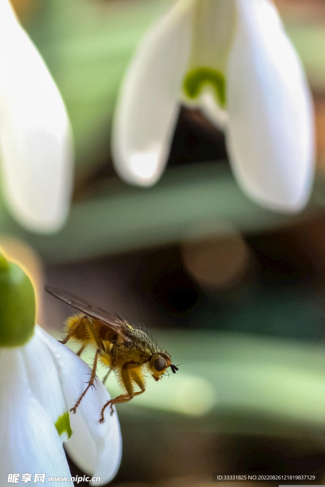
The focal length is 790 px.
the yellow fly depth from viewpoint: 64 millimetres.
